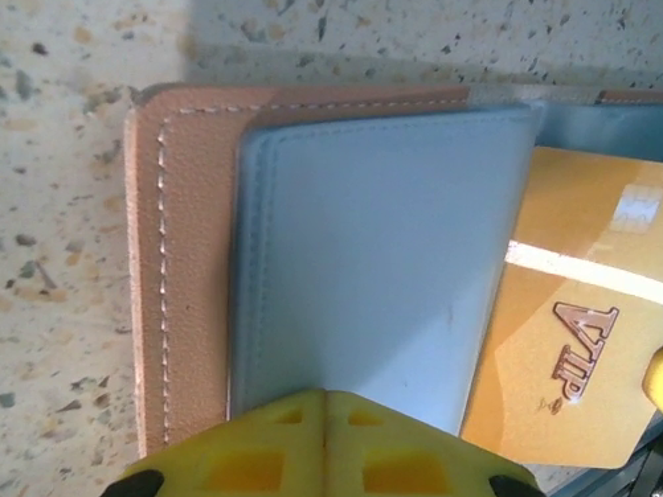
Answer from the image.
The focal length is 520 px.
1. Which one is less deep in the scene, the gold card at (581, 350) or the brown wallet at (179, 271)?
That would be the brown wallet.
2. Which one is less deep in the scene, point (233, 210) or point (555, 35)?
That would be point (233, 210).
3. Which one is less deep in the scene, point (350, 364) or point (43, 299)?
That would be point (43, 299).
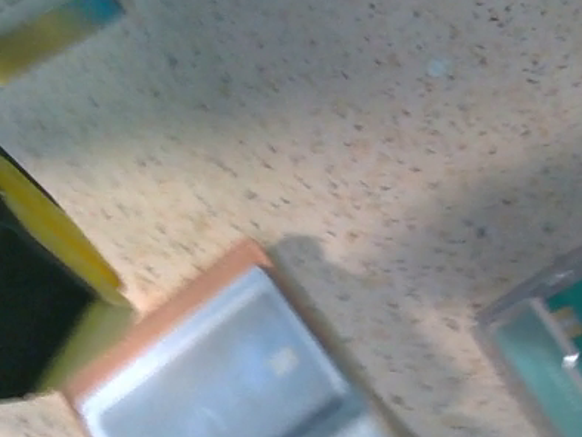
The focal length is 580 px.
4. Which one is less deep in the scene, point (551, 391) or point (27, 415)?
That would be point (551, 391).
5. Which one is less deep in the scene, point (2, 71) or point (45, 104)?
That would be point (2, 71).
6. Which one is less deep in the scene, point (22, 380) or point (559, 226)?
That would be point (22, 380).
